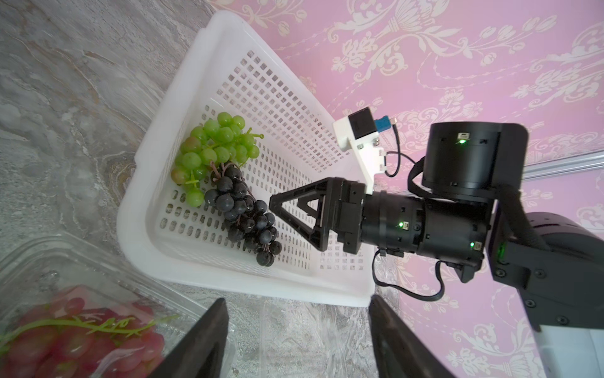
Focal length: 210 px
The TCP reaches the white basket located at <233, 76> after a tool-frame translation of 86 mm left, 82 mm up and 248 mm forward.
From the end effector fingertips to the container located at <57, 266> it is 207 mm.
